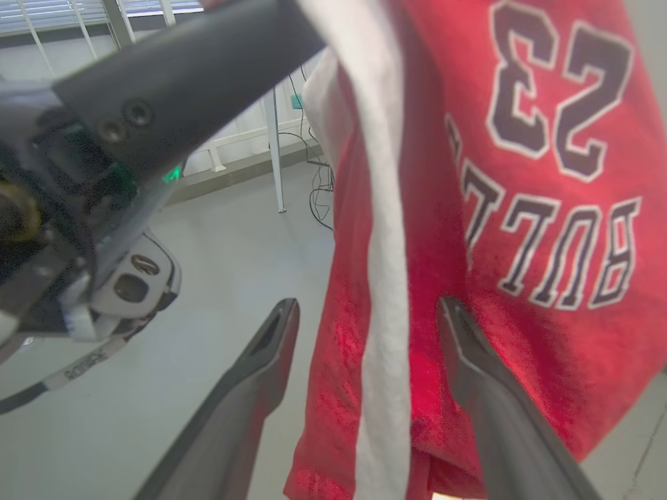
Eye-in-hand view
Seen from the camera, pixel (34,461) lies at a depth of 62.8 cm.
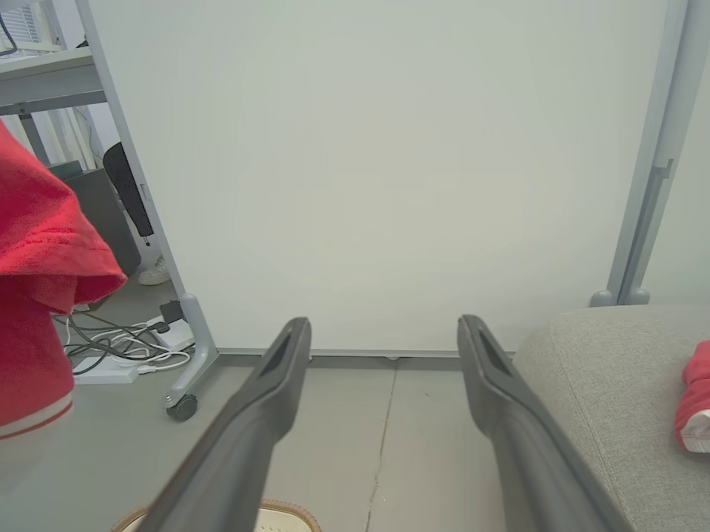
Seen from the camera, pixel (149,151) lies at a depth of 77.4 cm.
